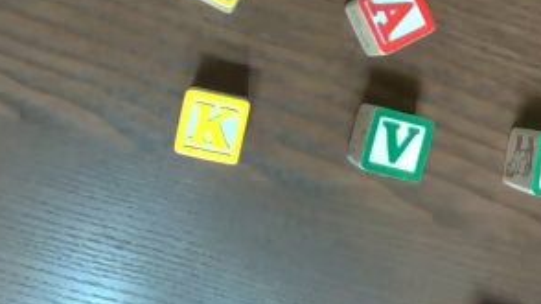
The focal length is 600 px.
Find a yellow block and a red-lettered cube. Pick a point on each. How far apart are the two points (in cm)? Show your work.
Yellow block: pixel (212, 124), depth ~ 27.5 cm
Red-lettered cube: pixel (389, 15), depth ~ 27.7 cm
Difference across the image ~ 9.6 cm
Depth difference = 27.7 - 27.5 = 0.2 cm
Straight-line distance = sqrt(difference across the image**2 + depth difference**2) = sqrt(9.6**2 + 0.2**2) = 9.6 cm
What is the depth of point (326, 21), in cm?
30.6
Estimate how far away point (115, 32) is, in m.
0.299
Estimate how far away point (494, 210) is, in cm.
31.7
